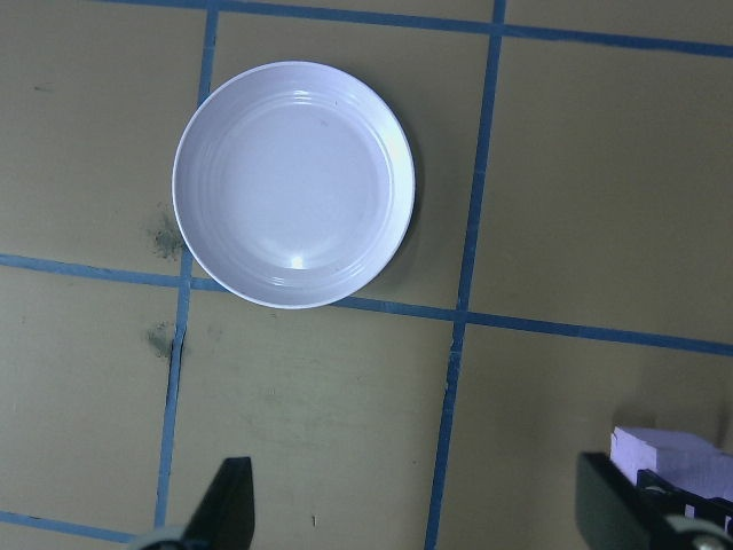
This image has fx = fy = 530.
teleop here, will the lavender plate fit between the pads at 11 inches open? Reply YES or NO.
YES
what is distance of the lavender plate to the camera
17.6 inches
